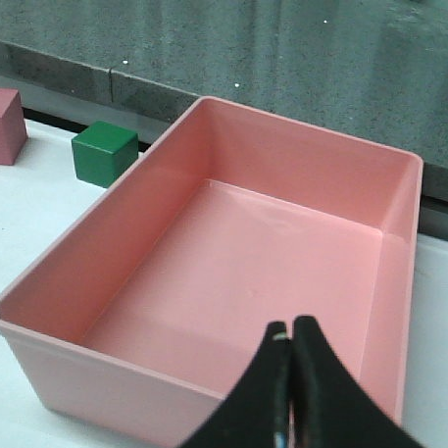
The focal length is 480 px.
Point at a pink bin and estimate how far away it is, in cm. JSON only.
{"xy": [175, 387], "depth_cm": 26.2}
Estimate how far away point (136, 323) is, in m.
0.395
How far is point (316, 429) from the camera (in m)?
0.071
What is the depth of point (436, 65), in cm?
72.9
